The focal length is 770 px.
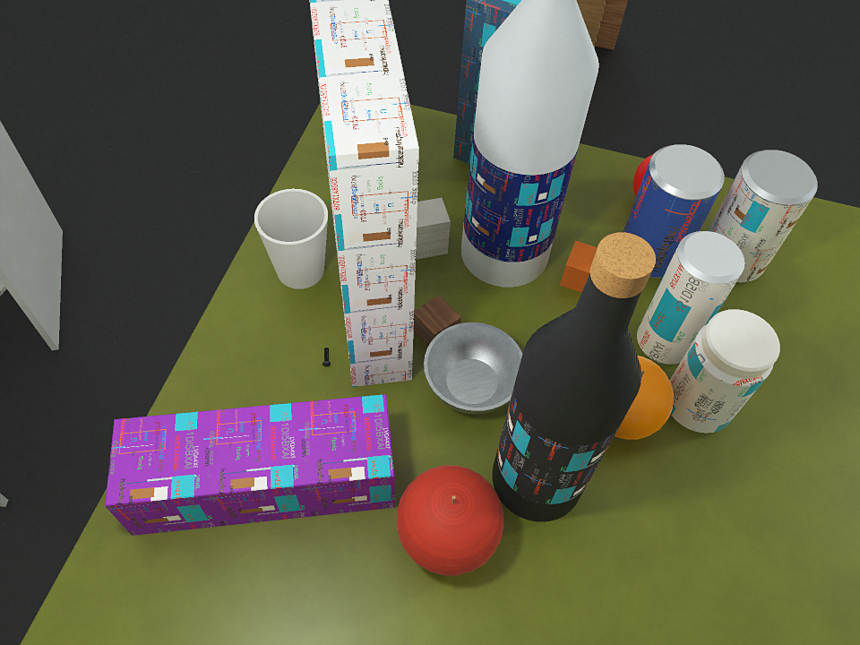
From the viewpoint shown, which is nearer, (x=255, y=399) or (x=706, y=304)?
(x=706, y=304)

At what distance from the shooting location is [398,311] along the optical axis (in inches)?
23.47

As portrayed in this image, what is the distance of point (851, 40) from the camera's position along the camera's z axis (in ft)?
7.844

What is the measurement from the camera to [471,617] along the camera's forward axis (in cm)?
58.4

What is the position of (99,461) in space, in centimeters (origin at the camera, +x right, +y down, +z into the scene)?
(-66.7, 28.1, 156.2)

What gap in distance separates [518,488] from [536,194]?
0.787ft

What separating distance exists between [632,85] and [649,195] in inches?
66.98

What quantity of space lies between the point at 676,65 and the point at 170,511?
2.153 metres

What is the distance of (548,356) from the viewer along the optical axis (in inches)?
18.28

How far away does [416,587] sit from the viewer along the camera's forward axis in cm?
59.4

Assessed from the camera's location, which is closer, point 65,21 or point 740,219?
point 740,219

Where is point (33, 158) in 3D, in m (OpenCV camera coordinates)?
(-1.028, -0.426, 2.007)

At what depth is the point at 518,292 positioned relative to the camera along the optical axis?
2.459ft

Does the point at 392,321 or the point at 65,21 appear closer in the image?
the point at 392,321

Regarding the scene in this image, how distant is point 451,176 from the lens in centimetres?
82.9

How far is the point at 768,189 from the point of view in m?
0.668

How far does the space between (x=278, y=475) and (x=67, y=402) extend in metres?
1.249

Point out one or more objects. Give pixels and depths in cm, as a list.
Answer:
- jar [723, 370]: 59.2 cm
- can [764, 206]: 67.3 cm
